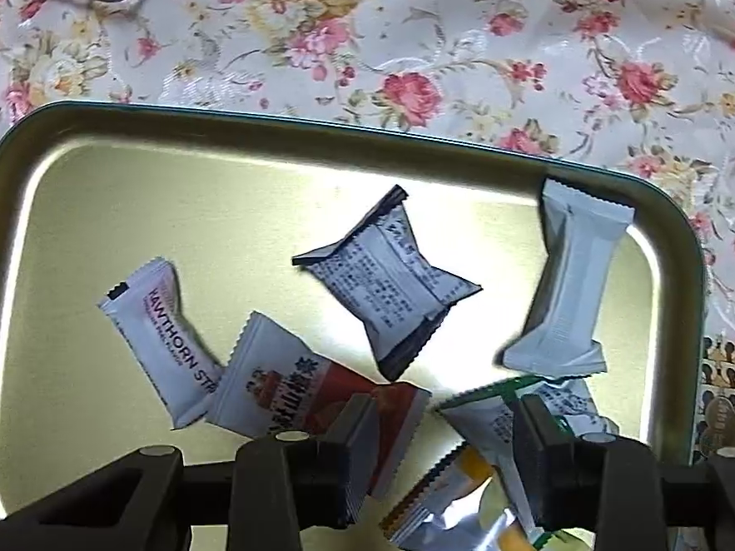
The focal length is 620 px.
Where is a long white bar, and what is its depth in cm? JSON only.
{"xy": [570, 289], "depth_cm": 23.8}
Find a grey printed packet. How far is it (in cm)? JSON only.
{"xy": [391, 280], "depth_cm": 23.3}
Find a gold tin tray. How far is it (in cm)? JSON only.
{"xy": [29, 156], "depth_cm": 23.0}
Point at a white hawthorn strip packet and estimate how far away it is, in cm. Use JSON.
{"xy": [162, 347], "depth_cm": 22.7}
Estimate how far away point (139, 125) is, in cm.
24.1
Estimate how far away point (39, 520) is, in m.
0.065
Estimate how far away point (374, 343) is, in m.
0.242
